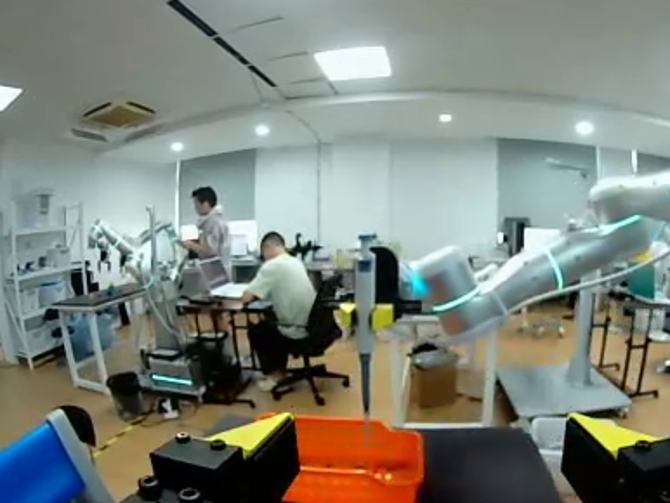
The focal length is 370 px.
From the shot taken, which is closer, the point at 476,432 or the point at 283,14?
the point at 476,432

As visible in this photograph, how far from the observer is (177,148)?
5.178m

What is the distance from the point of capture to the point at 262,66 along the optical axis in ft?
9.786

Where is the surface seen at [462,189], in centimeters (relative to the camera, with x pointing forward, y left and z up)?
(509.5, -182.2, 92.3)

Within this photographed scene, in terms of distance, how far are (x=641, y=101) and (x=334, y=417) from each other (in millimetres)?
4251

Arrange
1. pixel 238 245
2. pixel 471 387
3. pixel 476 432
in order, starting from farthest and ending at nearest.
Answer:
pixel 238 245 > pixel 471 387 > pixel 476 432

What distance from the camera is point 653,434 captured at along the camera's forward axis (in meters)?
1.324

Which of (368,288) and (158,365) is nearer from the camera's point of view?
(368,288)

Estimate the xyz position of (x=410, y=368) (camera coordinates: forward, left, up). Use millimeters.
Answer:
(2332, -486, -782)

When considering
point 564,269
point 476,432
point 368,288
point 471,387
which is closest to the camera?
point 368,288

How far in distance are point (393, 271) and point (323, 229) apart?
500.0 centimetres

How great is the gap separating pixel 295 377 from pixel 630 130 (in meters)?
4.850

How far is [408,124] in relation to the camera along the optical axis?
14.855 feet

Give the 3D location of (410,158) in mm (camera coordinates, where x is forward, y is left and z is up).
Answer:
(5224, -1061, 1374)

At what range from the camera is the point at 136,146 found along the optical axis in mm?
4626

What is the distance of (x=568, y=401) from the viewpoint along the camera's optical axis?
5.810 feet

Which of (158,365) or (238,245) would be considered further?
(238,245)

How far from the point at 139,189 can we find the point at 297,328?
14.967ft

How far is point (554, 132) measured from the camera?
4.226m

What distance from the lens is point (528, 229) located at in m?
4.536

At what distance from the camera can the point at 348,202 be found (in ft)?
17.628

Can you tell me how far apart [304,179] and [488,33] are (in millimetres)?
3727

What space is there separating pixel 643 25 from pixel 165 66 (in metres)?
3.636
